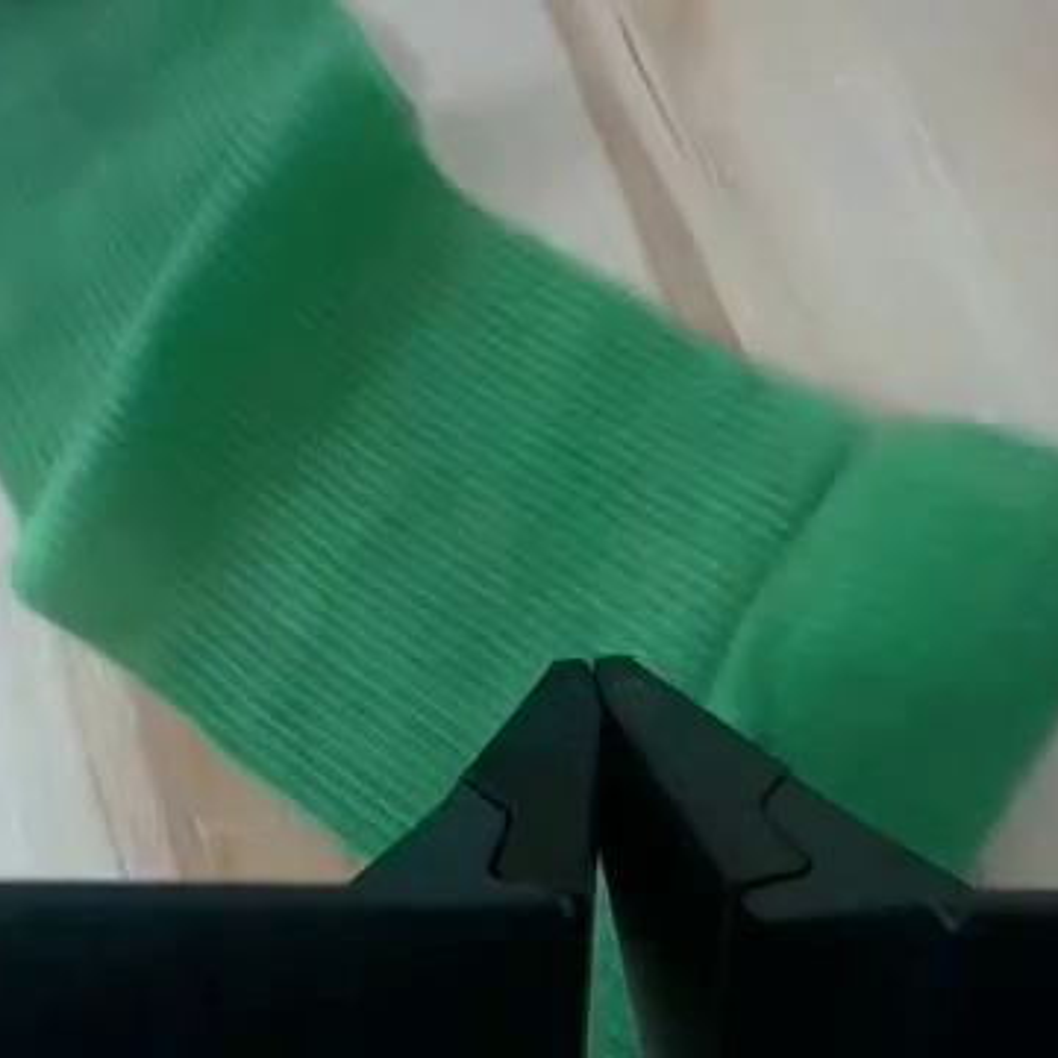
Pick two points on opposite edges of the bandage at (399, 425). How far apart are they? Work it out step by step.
True size: about 10.1 cm
Opposite edges: (209, 736), (518, 232)
Size in pixels = sqrt((518 - 209)^2 + (736 - 232)^2) = 591 px
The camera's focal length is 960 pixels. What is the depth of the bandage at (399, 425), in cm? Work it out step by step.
Distance = focal length * true size / size in pixels = 960 * 10.1 / 591 = 16.4 cm
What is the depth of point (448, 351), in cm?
16.4
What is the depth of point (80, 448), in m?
0.166
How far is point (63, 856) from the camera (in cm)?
15.7
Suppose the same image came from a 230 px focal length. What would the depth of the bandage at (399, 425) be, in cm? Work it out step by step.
Distance = focal length * true size / size in pixels = 230 * 10.1 / 591 = 3.9 cm
